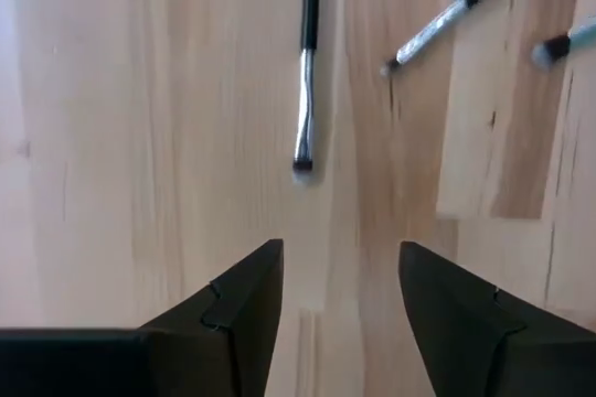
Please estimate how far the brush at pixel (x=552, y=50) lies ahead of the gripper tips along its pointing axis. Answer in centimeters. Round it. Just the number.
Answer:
5
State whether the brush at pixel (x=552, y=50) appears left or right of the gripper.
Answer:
right
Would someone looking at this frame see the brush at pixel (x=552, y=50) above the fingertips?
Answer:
yes
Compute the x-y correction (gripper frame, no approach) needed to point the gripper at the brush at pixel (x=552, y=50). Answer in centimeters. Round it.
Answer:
right: 8 and up: 6
